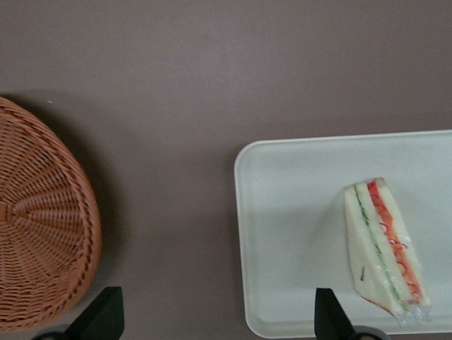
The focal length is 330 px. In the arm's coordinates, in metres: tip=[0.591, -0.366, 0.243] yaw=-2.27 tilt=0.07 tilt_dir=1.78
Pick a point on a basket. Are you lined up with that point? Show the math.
Basket: pixel (25, 216)
Spot straight below the gripper: (243, 186)
Error right in the image ≈ -0.270 m
Error up in the image ≈ -0.035 m
Image right, in the arm's axes = (cos(yaw), sin(yaw)) = (cos(-2.27), sin(-2.27)) = (-0.644, -0.765)
Image up, in the arm's axes = (-sin(yaw), cos(yaw)) = (0.765, -0.644)
Move = error right · image right + error up · image up = -0.270 · (-0.644, -0.765) + (-0.035) · (0.765, -0.644) = (0.147, 0.229) m
Target = tip + move = (0.591, -0.366) + (0.147, 0.229) = (0.738, -0.137) m
Length of the move = √(0.147² + 0.229²) = 0.272 m
Lined up (within 0.02 m)? 0.272 ≥ 0.02, so no
